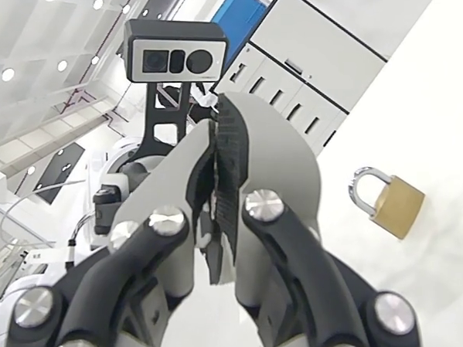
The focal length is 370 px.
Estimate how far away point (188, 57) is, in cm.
24.0
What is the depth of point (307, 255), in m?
0.076
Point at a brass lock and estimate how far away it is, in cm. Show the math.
Location: (388, 205)
Endpoints: (370, 219), (398, 177)
Apparent size = sqrt((398 - 370)**2 + (219 - 177)**2) = 50 px
Physical size ~ 4.3 cm
Distance from the camera = focal length * physical size / apparent size = 370 * 4.3 / 50 = 31.8 cm
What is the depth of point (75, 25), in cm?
562.8
